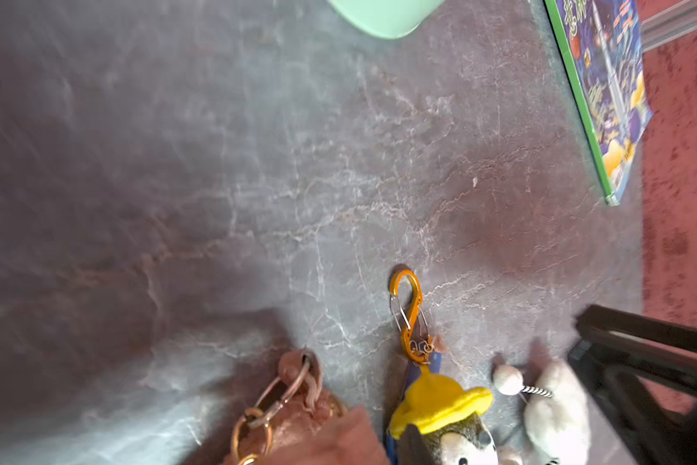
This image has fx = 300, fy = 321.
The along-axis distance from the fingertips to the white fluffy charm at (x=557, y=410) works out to 11.0 cm.
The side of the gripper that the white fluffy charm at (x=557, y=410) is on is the right.
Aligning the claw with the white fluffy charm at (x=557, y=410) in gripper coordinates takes 15.4 cm to the right and 12.1 cm down.
